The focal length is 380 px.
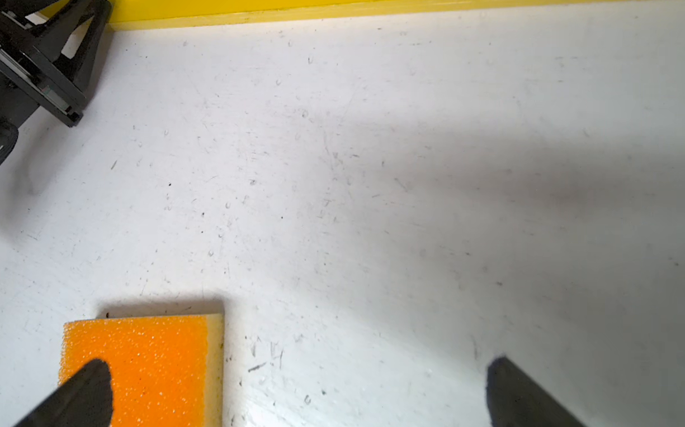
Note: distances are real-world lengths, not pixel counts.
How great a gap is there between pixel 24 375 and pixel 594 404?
0.353 meters

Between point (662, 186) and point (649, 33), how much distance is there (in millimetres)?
61

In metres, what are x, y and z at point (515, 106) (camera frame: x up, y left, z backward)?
(0.047, -0.078, -0.179)

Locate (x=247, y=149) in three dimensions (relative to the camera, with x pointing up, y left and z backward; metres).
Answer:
(0.039, 0.061, -0.232)

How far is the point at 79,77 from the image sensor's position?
0.281m

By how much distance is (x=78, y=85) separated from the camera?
0.927 feet

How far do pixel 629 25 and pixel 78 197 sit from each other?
1.198 ft

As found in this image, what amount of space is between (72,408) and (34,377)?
26.9 cm

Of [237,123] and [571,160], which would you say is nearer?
[571,160]

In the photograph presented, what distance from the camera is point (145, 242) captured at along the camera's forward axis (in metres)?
0.252

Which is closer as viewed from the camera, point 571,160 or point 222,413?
point 571,160

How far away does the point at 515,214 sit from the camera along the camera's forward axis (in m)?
0.173

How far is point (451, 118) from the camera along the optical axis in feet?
0.618

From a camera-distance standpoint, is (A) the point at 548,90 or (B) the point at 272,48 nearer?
(A) the point at 548,90

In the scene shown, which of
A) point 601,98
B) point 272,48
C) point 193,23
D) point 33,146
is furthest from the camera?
point 33,146

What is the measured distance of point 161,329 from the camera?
0.210 metres

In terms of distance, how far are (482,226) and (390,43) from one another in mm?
104

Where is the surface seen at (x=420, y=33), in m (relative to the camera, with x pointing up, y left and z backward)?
(0.093, -0.042, -0.201)

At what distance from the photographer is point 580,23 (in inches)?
6.85

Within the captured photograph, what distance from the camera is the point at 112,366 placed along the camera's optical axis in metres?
0.220

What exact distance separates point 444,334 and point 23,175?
1.271ft

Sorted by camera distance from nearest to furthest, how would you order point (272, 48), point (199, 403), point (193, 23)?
1. point (199, 403)
2. point (272, 48)
3. point (193, 23)

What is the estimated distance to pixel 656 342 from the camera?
0.152 m
